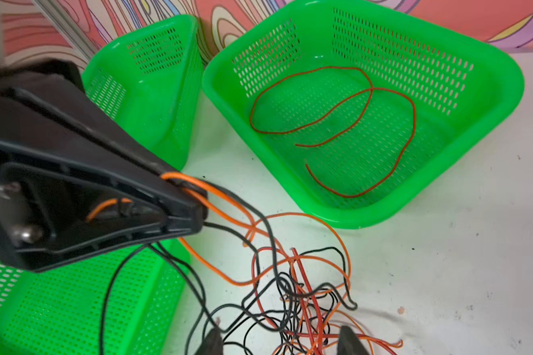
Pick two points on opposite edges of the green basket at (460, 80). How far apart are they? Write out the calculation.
Physical size ≈ 26.6 cm
Edge pixels: (267, 167), (435, 25)
Size in pixels = √((435 - 267)² + (167 - 25)²) = 220 px
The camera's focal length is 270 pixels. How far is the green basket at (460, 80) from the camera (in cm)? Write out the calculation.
Depth = focal length · physical size / size in pixels = 270 · 26.6 / 220 = 32.6 cm
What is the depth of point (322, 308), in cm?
30.2
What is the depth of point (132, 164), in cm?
10.1
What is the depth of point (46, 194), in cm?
10.6
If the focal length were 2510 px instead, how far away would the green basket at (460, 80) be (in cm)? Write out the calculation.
Depth = focal length · physical size / size in pixels = 2510 · 26.6 / 220 = 303.5 cm
